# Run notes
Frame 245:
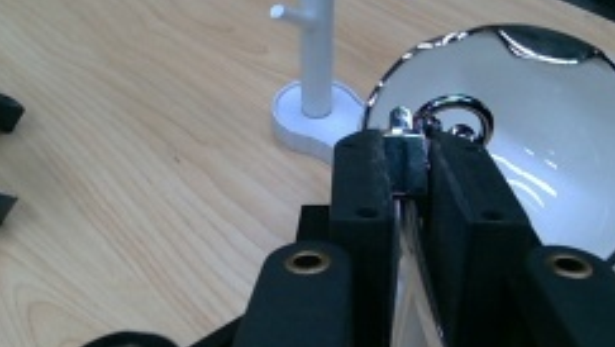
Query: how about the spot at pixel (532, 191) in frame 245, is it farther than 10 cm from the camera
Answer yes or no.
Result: yes
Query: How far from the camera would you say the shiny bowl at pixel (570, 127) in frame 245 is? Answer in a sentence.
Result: From where the picture was taken, the shiny bowl at pixel (570, 127) in frame 245 is about 25.9 cm away.
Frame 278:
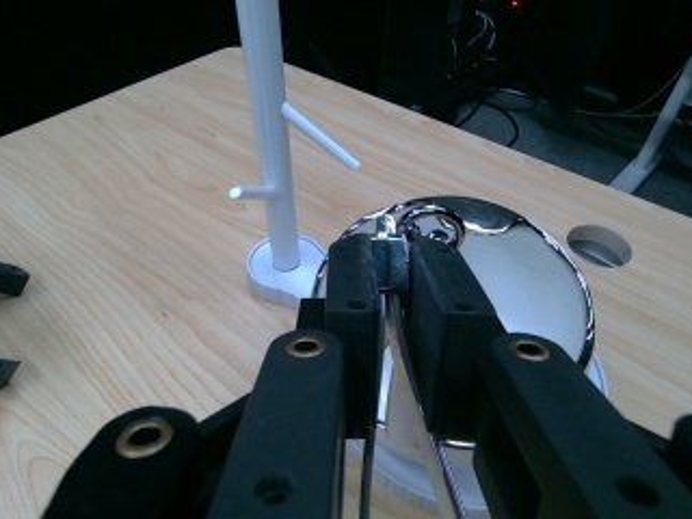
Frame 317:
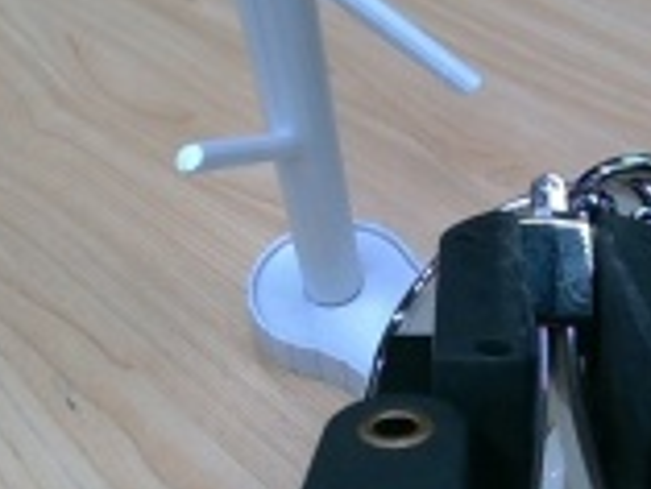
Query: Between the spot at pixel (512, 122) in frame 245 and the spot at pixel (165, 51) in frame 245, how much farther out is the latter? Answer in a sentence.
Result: Taking the spot at pixel (512, 122) in frame 245 as the reference, the spot at pixel (165, 51) in frame 245 is farther away by 15.0 cm.
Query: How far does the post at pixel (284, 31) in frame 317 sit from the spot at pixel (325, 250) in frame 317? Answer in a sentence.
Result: Measured in 3D, the distance from the spot at pixel (325, 250) in frame 317 to the post at pixel (284, 31) in frame 317 is 8.1 cm.
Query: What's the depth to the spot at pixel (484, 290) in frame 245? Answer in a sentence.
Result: The photo places the spot at pixel (484, 290) in frame 245 at a depth of 7.6 cm.
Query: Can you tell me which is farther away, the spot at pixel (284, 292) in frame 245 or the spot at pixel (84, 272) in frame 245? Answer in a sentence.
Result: Of the pair the spot at pixel (284, 292) in frame 245 and the spot at pixel (84, 272) in frame 245, the one farther out is the spot at pixel (84, 272) in frame 245.
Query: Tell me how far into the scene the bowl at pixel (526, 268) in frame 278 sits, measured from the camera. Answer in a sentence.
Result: The bowl at pixel (526, 268) in frame 278 sits 23.8 cm from the camera.
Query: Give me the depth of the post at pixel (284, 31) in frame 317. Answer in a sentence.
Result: The post at pixel (284, 31) in frame 317 is at a depth of 23.0 cm.
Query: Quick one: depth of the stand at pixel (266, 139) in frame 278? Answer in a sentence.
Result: From where the picture was taken, the stand at pixel (266, 139) in frame 278 is about 26.8 cm away.
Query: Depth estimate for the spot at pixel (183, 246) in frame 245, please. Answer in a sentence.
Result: The spot at pixel (183, 246) in frame 245 is at a depth of 30.7 cm.
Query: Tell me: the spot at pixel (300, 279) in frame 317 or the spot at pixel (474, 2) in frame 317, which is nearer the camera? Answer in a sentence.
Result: Of the spot at pixel (300, 279) in frame 317 and the spot at pixel (474, 2) in frame 317, the shallower in depth is the spot at pixel (300, 279) in frame 317.
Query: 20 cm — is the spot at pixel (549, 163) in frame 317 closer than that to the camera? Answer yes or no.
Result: no
